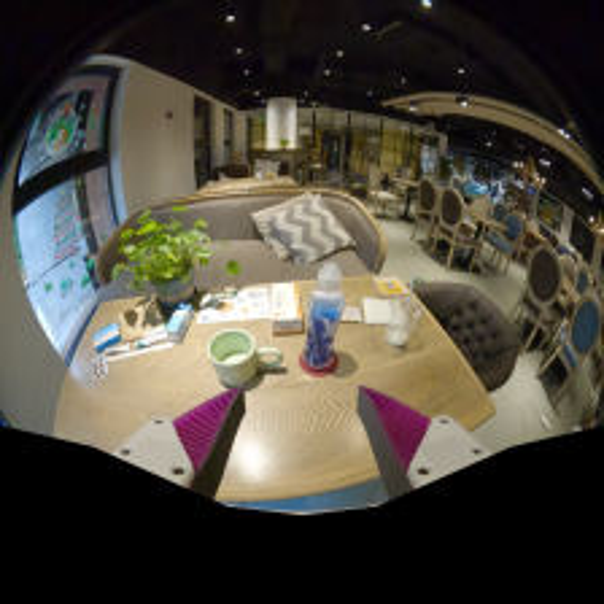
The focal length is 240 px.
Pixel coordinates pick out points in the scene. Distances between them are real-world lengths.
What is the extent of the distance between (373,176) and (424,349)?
148.79 inches

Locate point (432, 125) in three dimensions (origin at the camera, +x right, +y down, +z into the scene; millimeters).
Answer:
(3507, -4754, 4202)

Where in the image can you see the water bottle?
(324, 316)

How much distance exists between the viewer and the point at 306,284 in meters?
0.79

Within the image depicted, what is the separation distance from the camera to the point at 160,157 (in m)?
1.83

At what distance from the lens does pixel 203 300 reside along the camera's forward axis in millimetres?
700

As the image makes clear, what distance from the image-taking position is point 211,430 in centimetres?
9.3

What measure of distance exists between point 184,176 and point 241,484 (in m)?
3.43

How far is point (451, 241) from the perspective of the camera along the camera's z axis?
223.3 cm

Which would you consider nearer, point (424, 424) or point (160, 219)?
point (424, 424)

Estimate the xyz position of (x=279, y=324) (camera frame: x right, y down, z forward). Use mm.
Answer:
(-60, 60, 577)

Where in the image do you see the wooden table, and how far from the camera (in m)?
(297,419), 0.416 m

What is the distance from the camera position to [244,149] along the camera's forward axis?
500.7 centimetres

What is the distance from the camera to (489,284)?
7.503ft

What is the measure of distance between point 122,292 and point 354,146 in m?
6.19

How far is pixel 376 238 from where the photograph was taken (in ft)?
4.16

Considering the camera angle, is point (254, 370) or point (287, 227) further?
point (287, 227)

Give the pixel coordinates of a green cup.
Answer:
[235,351]

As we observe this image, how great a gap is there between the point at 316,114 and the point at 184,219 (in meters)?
5.32
